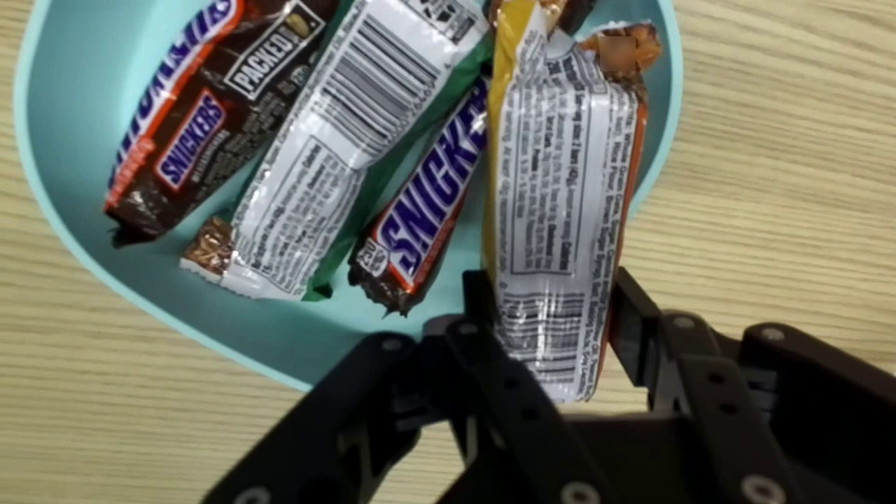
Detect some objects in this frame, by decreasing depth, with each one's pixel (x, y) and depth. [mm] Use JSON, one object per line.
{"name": "brown snickers bar", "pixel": [400, 254], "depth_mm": 168}
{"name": "teal plastic bowl", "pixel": [85, 66], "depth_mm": 164}
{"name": "brown snickers bar", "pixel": [228, 82], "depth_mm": 155}
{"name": "green candy bar", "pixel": [388, 72], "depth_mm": 148}

